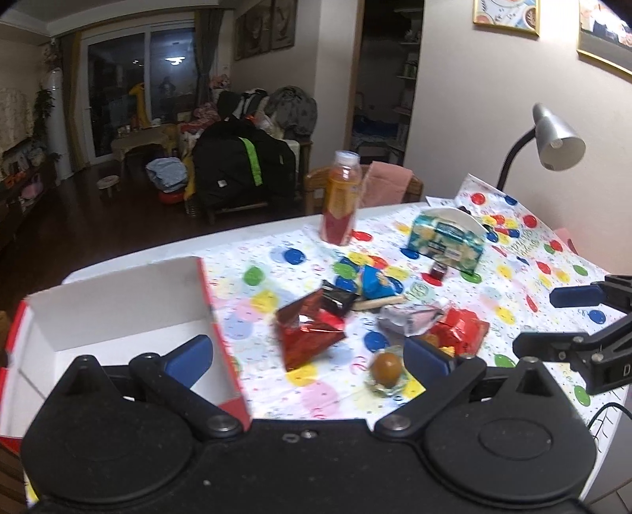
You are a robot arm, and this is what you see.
The wrapped brown egg at (387, 368) nearer to the lens than the point at (102, 236)? Return a boolean.
true
Give me the difference in range between the juice bottle at (342, 198) and the orange-red bag at (460, 332), the first being farther.
19.4 cm
Could you tell me how far apart the shiny red packet at (306, 336) and the wrapped brown egg at (387, 368) really are?
10.7 cm
